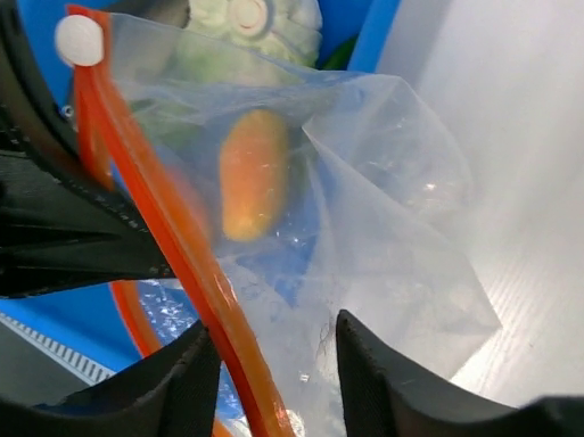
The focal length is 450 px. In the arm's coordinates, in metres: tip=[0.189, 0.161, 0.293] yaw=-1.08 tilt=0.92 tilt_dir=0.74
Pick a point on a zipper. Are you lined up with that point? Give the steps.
Zipper: pixel (200, 283)
Going straight down, the gripper lands at: (276, 314)
Offset right in the picture ≈ -0.014 m
Offset up in the picture ≈ 0.011 m
Picture right, in the arm's axes = (cos(yaw), sin(yaw)) = (cos(-1.08), sin(-1.08)) = (0.471, -0.882)
Picture up, in the arm's axes = (-sin(yaw), cos(yaw)) = (0.882, 0.471)
Move = offset right × picture right + offset up × picture up = -0.014 × (0.471, -0.882) + 0.011 × (0.882, 0.471) = (0.003, 0.018) m
New position = tip + move = (0.189, 0.161) + (0.003, 0.018) = (0.192, 0.179) m
Distance to move = √(0.003² + 0.018²) = 0.018 m
Lined up (within 0.02 m)? 0.018 < 0.02, so yes
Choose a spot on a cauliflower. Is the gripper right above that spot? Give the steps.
Cauliflower: pixel (252, 23)
Going straight down, the gripper lands at: (276, 314)
Offset right in the picture ≈ -0.086 m
Offset up in the picture ≈ 0.210 m
Picture right, in the arm's axes = (cos(yaw), sin(yaw)) = (cos(-1.08), sin(-1.08)) = (0.471, -0.882)
Picture up, in the arm's axes = (-sin(yaw), cos(yaw)) = (0.882, 0.471)
Move = offset right × picture right + offset up × picture up = -0.086 × (0.471, -0.882) + 0.210 × (0.882, 0.471) = (0.145, 0.175) m
New position = tip + move = (0.189, 0.161) + (0.145, 0.175) = (0.334, 0.336) m
Distance to move = √(0.145² + 0.175²) = 0.227 m
Lined up (within 0.02 m)? 0.227 ≥ 0.02, so no
